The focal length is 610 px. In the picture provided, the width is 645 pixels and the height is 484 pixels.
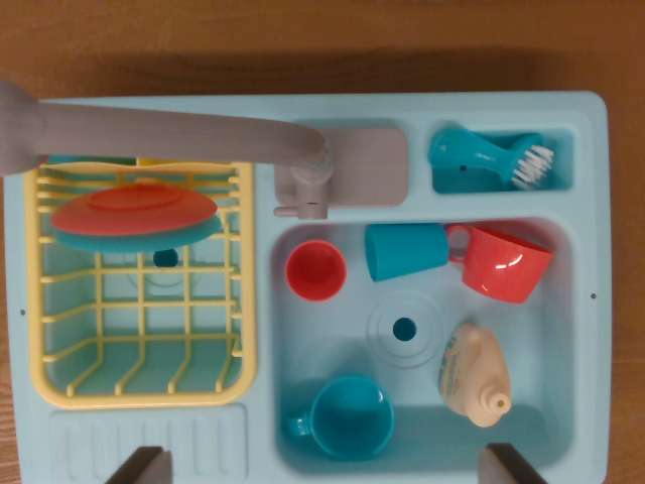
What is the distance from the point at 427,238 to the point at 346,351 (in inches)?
4.19

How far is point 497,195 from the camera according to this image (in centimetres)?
40.0

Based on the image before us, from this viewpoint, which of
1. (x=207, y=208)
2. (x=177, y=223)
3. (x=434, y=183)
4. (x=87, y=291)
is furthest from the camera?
(x=87, y=291)

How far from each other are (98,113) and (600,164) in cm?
31.6

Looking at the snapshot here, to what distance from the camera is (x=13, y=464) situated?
48.8cm

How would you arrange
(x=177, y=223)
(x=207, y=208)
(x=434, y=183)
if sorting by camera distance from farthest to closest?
1. (x=434, y=183)
2. (x=207, y=208)
3. (x=177, y=223)

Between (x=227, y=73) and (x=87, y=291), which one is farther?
(x=227, y=73)

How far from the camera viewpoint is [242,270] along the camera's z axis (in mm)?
388

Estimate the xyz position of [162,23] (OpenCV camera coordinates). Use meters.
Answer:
(-0.129, -0.177, 0.489)

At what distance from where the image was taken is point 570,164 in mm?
404

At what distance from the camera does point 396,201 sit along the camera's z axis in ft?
1.25

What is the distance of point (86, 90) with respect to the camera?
0.49 meters

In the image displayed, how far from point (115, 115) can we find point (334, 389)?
285mm

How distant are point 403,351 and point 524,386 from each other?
95 mm

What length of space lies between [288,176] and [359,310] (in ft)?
0.44

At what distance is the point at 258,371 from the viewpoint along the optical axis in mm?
397

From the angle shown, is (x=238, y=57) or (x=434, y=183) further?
(x=238, y=57)

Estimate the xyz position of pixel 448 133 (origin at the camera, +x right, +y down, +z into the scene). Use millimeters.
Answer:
(77, -73, 389)

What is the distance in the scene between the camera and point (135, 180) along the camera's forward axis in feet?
1.37

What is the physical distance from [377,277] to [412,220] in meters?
0.05

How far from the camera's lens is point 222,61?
49.1 centimetres

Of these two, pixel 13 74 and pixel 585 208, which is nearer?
pixel 585 208

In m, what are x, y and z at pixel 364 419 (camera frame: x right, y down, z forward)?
(0.028, 0.126, 0.455)
